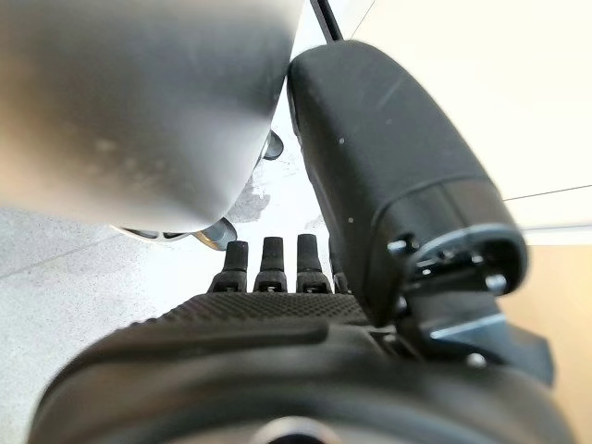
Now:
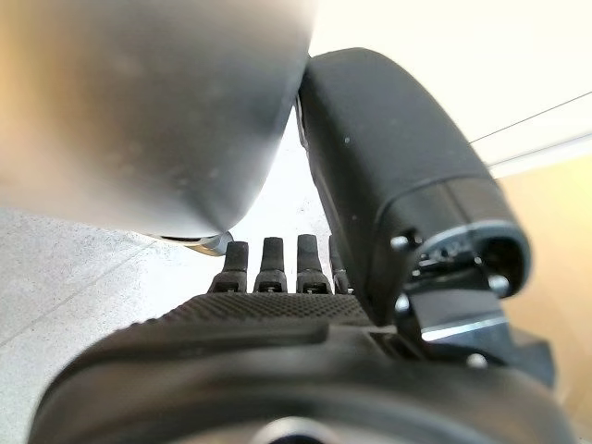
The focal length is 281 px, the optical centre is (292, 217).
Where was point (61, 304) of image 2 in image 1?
[61, 256]
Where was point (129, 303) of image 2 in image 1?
[122, 273]
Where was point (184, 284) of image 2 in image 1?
[178, 269]
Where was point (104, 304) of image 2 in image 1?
[100, 267]
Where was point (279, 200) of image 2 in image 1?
[291, 211]
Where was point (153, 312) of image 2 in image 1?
[141, 287]
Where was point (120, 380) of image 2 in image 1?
on the gripper
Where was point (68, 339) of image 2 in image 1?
[58, 290]
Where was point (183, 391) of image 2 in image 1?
on the gripper
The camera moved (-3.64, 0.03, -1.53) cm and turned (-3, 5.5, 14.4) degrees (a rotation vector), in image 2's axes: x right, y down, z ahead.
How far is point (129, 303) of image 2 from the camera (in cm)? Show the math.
Match in image 1: (122, 273)
Lens distortion: small
Corrected for the turn = (122, 273) rotated by (3, -5.5, -14.4) degrees = (105, 307)
Disparity in x = 105 − 129 = -24 px
Pixels from centre = 105 − 292 = -187 px
Depth = (focal length × move right − pixels from centre × move ahead) / disparity = (281 × (-3.64) − (-187) × (-1.53)) / (-24) = (-1022.84 − 286.11) / (-24) = -1308.95 / (-24) = 54.5 cm
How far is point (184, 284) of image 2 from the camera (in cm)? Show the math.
Match in image 1: (178, 269)
Lens distortion: small
Corrected for the turn = (178, 269) rotated by (3, -5.5, -14.4) degrees = (163, 287)
Disparity in x = 163 − 184 = -21 px
Pixels from centre = 163 − 292 = -129 px
Depth = (focal length × move right − pixels from centre × move ahead) / disparity = (281 × (-3.64) − (-129) × (-1.53)) / (-21) = (-1022.84 − 197.37) / (-21) = -1220.21 / (-21) = 58.1 cm
